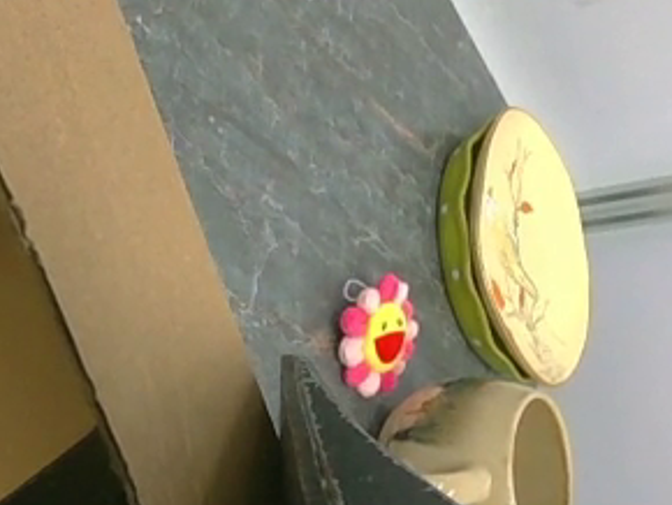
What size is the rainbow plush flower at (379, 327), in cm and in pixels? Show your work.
Real size: about 6.5 cm
Edges: (374, 395), (383, 280)
Size in pixels = sqrt((383 - 374)^2 + (395 - 280)^2) = 115 px
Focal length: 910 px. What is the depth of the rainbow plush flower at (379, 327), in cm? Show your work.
Depth = focal length * real size / size in pixels = 910 * 6.5 / 115 = 51.4 cm
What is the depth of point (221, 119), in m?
0.449
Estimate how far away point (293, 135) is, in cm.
49.7
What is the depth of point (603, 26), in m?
0.705
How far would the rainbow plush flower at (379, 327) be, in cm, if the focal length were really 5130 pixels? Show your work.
Depth = focal length * real size / size in pixels = 5130 * 6.5 / 115 = 290.0 cm
